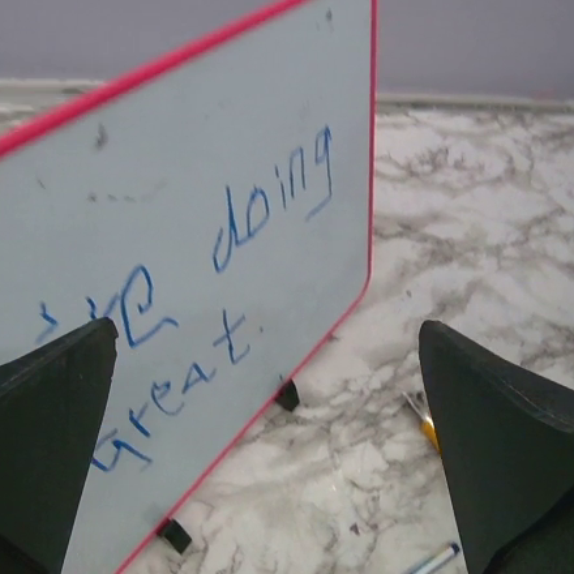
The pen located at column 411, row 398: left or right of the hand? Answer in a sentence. Horizontally, the pen located at column 411, row 398 is offset from the gripper to the right.
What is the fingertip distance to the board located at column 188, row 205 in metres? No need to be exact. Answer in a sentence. The distance from the fingertips to the board is 0.14 metres.
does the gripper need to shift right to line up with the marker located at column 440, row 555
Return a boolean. true
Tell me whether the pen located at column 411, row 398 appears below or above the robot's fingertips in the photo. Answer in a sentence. In the photo, the pen located at column 411, row 398 is below the robot's fingertips.
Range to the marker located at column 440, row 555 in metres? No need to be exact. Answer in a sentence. The camera sees the marker located at column 440, row 555 at a depth of 0.42 metres.
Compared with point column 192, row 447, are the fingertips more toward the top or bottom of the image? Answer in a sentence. The fingertips are nearer the top of the image than point column 192, row 447.
